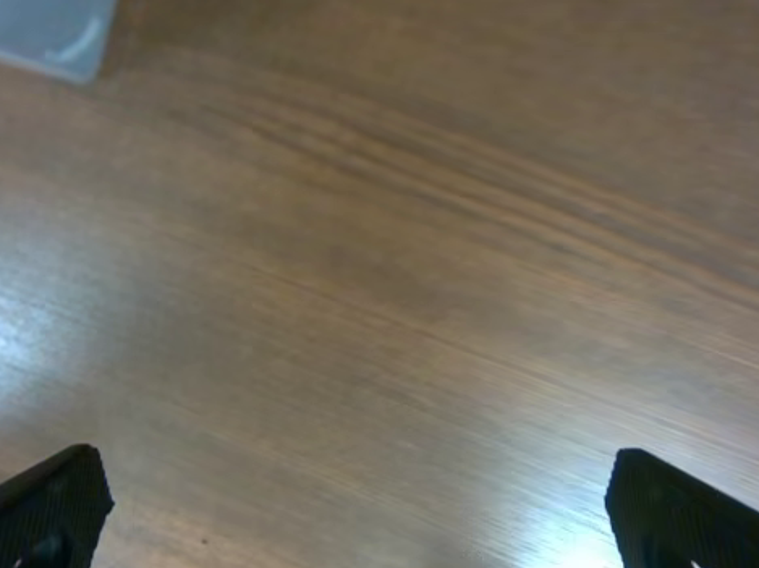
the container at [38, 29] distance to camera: 24.4 cm.
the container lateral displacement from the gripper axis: Left 14.8 cm.
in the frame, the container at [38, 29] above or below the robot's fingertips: Above.
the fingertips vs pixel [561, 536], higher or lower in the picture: Higher.
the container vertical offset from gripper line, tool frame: Up 7.7 cm.
